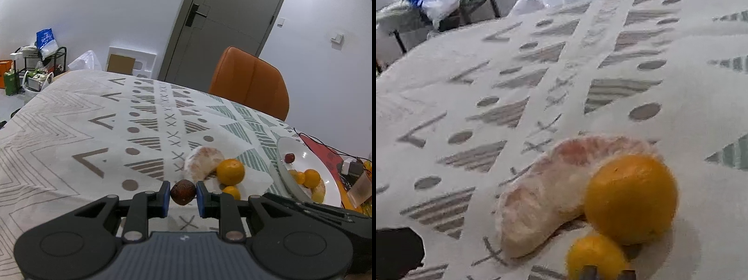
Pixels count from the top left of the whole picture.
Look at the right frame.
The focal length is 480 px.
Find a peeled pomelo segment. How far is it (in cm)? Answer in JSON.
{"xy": [545, 190], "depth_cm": 22.4}
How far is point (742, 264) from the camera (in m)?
0.178
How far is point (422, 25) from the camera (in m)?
1.845
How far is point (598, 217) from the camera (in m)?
0.193
